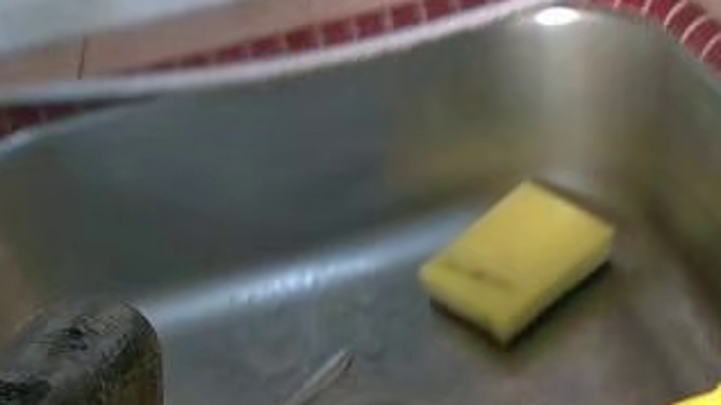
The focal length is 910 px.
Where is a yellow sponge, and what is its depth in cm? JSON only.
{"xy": [528, 251], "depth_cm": 52.6}
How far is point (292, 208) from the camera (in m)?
0.541
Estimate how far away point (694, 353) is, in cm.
47.4
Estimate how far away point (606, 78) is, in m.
0.502
